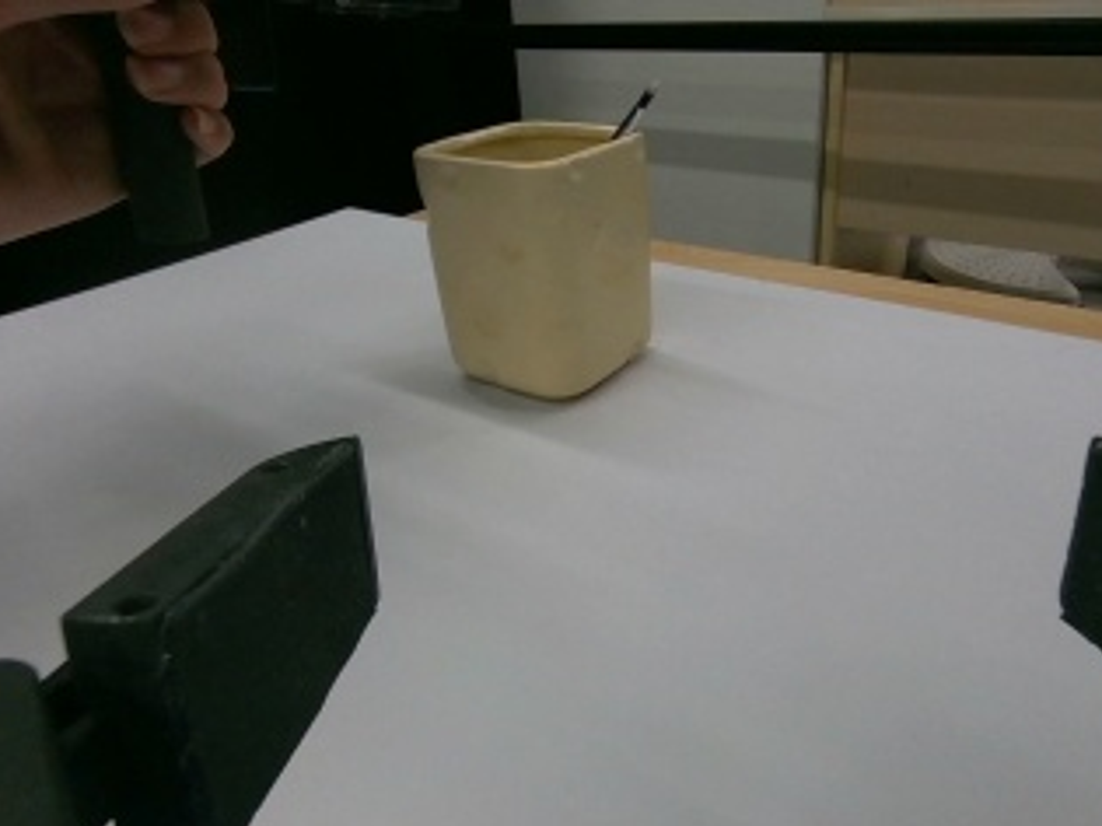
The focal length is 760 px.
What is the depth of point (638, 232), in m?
0.347
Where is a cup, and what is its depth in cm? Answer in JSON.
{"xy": [540, 253], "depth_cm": 30.9}
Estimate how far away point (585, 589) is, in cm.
24.6
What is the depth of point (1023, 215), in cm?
135.5
